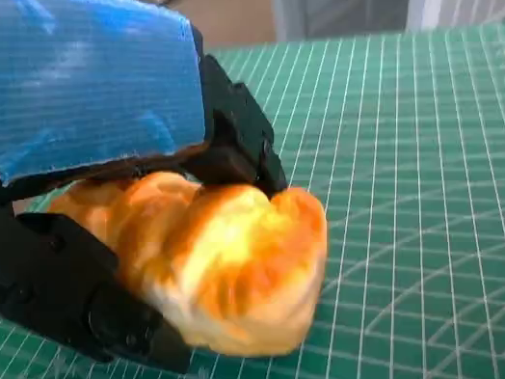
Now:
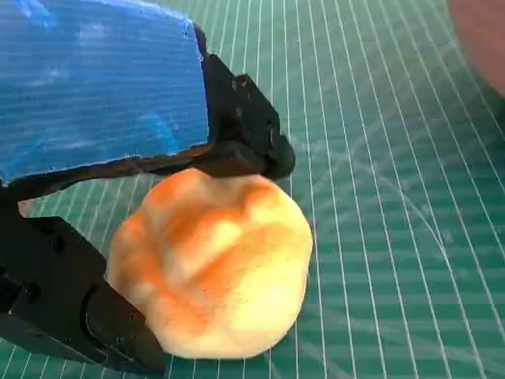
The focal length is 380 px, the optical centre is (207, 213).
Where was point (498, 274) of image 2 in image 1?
out of view
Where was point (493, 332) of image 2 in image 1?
out of view
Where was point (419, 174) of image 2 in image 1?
out of view
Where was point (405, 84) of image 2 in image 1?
[449, 331]
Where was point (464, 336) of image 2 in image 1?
out of view
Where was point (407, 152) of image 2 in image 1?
out of view
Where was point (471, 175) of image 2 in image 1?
out of view
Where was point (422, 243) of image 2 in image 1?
out of view
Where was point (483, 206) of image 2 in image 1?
out of view
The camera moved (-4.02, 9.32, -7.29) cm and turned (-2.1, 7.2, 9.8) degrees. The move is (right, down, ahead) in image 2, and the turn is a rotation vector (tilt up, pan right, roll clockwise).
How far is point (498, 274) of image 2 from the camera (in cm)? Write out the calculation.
In image 1: out of view, so can't triangulate
Depth by eye ≈ 13.4 cm
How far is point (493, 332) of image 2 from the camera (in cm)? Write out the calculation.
In image 1: out of view, so can't triangulate
Depth by eye ≈ 12.3 cm
